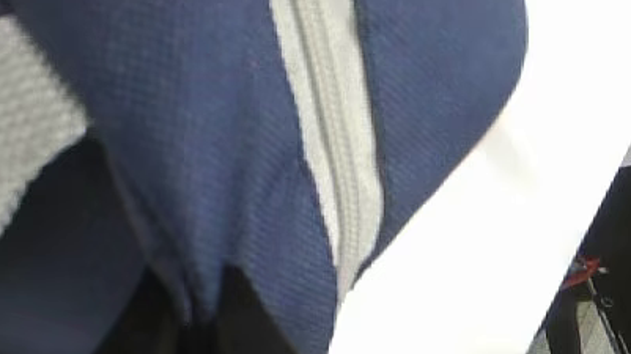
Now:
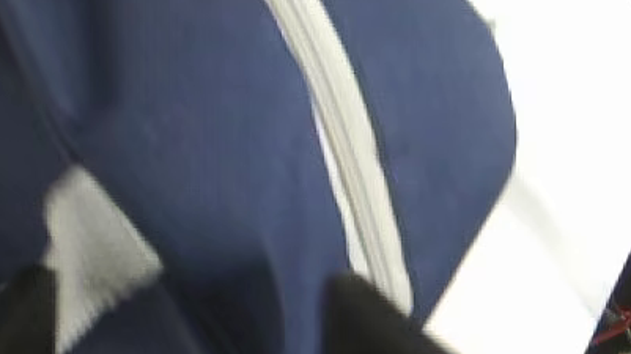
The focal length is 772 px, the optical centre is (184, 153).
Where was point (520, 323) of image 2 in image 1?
[491, 273]
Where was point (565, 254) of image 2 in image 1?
[539, 203]
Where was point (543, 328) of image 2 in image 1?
[514, 278]
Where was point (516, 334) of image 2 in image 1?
[487, 284]
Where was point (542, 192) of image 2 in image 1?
[517, 139]
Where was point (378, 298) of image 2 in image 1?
on the gripper
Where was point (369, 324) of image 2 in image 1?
on the gripper
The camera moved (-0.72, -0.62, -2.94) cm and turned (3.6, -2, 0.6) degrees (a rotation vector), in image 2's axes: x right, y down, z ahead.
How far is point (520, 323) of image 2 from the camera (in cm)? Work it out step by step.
In image 1: (491, 273)
Lens distortion: small
Corrected for the turn = (491, 273) rotated by (-3.6, 2, -0.6) degrees = (528, 322)
Disparity in x = 528 - 520 = 8 px, too small to triangulate
Estimated depth ≈ 50.0 cm
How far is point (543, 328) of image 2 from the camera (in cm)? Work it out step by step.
In image 1: (514, 278)
Lens distortion: small
Corrected for the turn = (514, 278) rotated by (-3.6, 2, -0.6) degrees = (552, 327)
Disparity in x = 552 - 543 = 9 px, too small to triangulate
Estimated depth ≈ 51.0 cm
